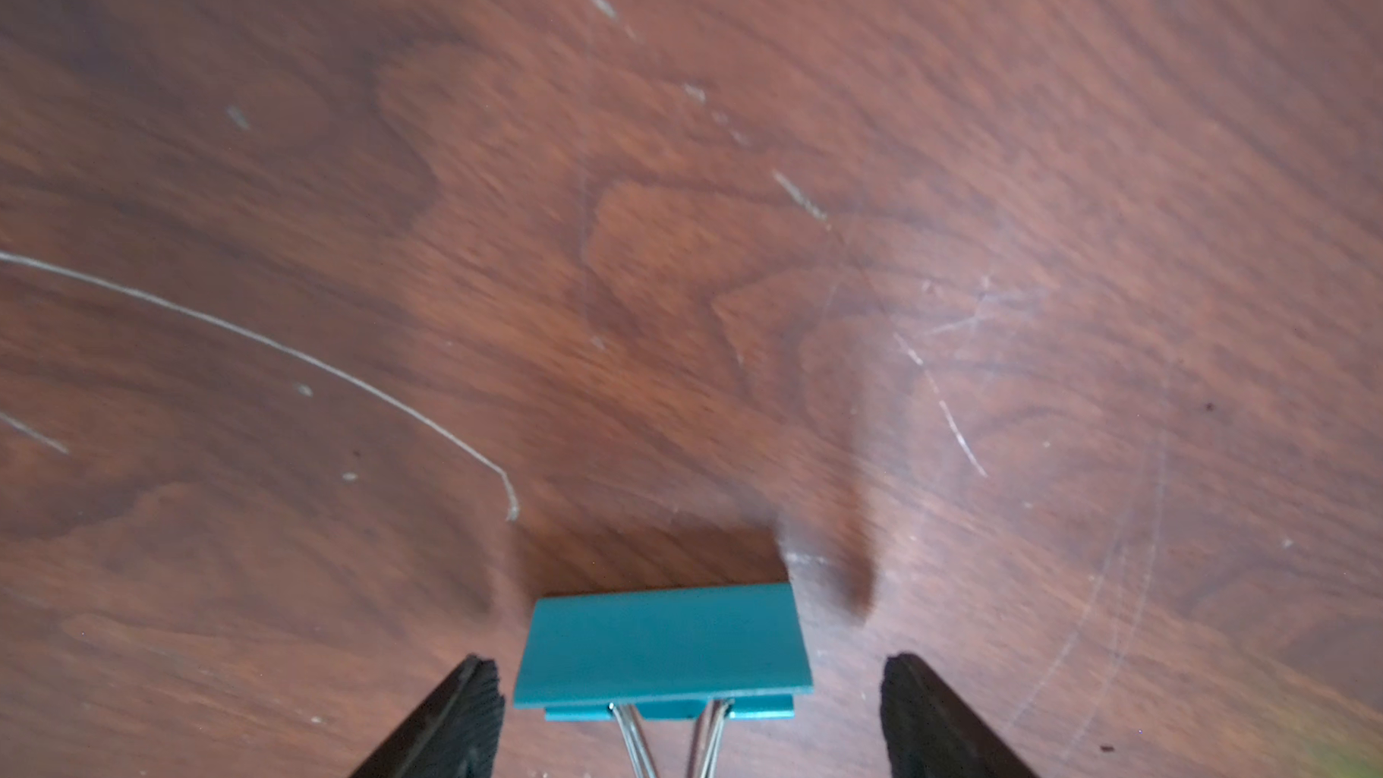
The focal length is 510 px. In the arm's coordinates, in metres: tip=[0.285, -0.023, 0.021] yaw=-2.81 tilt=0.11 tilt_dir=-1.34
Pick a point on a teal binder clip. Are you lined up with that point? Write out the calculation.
Teal binder clip: pixel (669, 654)
Going straight down, the gripper lands at: (697, 634)
Error right in the image ≈ -0.005 m
Error up in the image ≈ 0.009 m (measured in the arm's xy plane; from this camera angle, the point appears below the landing spot)
Image right, in the arm's axes = (cos(yaw), sin(yaw)) = (cos(-2.81), sin(-2.81)) = (-0.946, -0.326)
Image up, in the arm's axes = (-sin(yaw), cos(yaw)) = (0.326, -0.946)
Move = error right × image right + error up × image up = -0.005 × (-0.946, -0.326) + 0.009 × (0.326, -0.946) = (0.008, -0.007) m
Goal = tip + move = (0.285, -0.023) + (0.008, -0.007) = (0.293, -0.030) m
Length of the move = √(0.008² + (-0.007)²) = 0.011 m
Lined up (within 0.02 m)? 0.011 < 0.02, so yes
